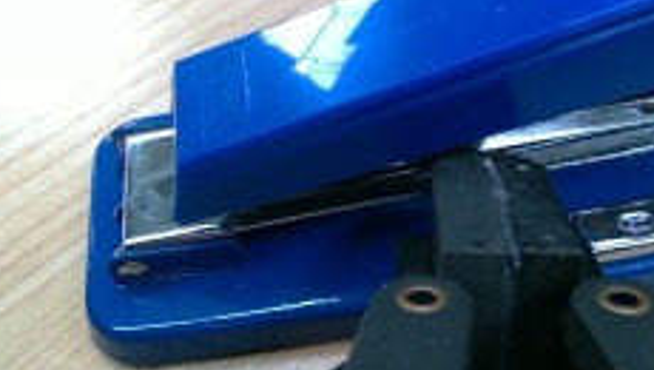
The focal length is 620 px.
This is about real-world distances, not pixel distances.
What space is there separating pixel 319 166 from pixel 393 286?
2.6 centimetres

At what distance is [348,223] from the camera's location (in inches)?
4.12

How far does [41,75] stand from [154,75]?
0.03 metres

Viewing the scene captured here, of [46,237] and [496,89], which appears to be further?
[46,237]

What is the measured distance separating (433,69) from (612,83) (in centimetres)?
2.5

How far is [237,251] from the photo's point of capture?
0.357ft

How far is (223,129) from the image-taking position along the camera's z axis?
8.8cm

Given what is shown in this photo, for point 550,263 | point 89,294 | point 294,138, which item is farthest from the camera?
point 89,294

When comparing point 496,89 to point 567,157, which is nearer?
point 496,89

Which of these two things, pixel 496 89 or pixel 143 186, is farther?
pixel 143 186

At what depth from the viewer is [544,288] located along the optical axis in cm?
6.8

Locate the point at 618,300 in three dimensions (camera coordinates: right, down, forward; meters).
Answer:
(0.033, 0.013, 0.065)

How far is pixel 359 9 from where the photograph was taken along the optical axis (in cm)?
9.0

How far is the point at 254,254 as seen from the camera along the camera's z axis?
11.2 centimetres

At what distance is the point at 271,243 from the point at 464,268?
0.159 ft

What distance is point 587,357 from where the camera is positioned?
0.06 meters

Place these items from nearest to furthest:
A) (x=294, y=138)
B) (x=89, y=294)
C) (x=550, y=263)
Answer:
(x=550, y=263) < (x=294, y=138) < (x=89, y=294)

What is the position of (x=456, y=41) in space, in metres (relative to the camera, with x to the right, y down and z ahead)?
(0.017, -0.019, 0.081)

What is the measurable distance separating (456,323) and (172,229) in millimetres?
60

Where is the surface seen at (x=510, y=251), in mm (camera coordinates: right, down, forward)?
(20, 7, 67)

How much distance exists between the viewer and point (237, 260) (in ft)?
0.36

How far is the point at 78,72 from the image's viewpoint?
15.6 cm

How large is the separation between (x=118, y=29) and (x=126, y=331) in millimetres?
87
